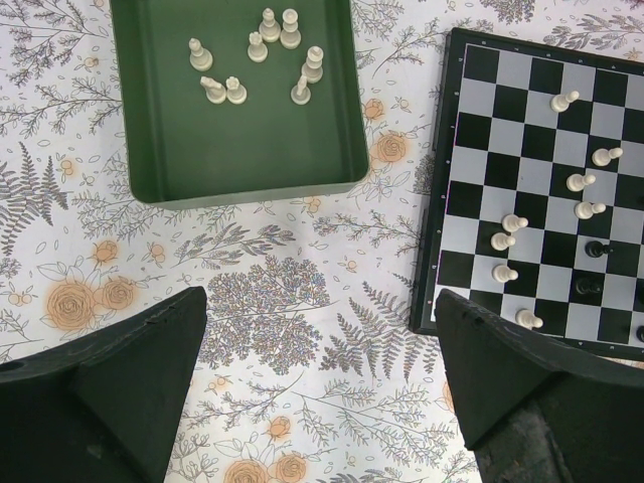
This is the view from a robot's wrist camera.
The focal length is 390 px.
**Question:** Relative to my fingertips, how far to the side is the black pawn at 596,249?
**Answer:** 25.2 cm to the right.

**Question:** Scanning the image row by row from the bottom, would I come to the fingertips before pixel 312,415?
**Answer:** No.

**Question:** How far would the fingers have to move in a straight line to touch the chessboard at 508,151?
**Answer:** About 29.0 cm.

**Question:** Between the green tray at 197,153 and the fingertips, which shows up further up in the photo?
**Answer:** The green tray at 197,153.

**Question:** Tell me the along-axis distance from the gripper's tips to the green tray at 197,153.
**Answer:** About 20.9 cm.

